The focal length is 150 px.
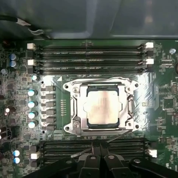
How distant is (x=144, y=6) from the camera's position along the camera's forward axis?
0.13 meters

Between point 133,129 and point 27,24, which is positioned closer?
point 27,24

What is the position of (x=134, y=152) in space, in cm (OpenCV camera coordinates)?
(6.1, 8.6, 19.6)

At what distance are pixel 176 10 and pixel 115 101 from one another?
0.12 metres

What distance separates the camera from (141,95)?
200mm

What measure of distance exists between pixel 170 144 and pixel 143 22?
0.16 m

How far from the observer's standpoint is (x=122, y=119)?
0.19 metres

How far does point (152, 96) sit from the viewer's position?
0.658 feet

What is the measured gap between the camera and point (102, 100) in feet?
0.62

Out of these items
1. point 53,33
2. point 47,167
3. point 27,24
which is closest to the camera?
point 47,167

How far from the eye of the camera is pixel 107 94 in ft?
0.63

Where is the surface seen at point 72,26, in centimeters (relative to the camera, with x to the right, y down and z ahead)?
(-1.9, -7.2, 16.9)

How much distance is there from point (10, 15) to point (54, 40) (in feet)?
0.21

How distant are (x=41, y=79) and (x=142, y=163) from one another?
0.15 m

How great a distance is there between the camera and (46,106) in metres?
0.19

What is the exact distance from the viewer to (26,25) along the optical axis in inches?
6.31

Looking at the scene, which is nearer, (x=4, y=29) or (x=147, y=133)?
(x=4, y=29)

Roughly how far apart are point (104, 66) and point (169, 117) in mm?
114

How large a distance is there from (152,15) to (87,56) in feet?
0.29

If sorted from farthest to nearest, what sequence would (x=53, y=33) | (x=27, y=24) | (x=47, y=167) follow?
1. (x=53, y=33)
2. (x=27, y=24)
3. (x=47, y=167)

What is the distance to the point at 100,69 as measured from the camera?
0.20 meters

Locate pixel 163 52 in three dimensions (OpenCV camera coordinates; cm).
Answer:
(10.3, -5.1, 20.2)
